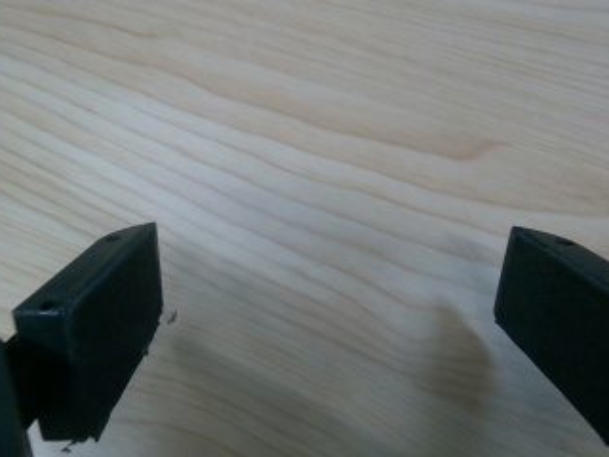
The depth of the surface at 111,92 is one hundred forty-nine millimetres.
Relative to the camera, the surface at 402,63 sits at a depth of one hundred sixty millimetres.
Comparing the surface at 387,84 with the surface at 404,221, the nearer to the camera is the surface at 404,221.
The estimated depth of the surface at 160,56 from the camera is one hundred fifty-nine millimetres.
Between the surface at 345,189 and the surface at 469,98, the more distant from the lens is the surface at 469,98.
Straight-line distance, the surface at 345,189 to the surface at 402,63: sixty-three millimetres.
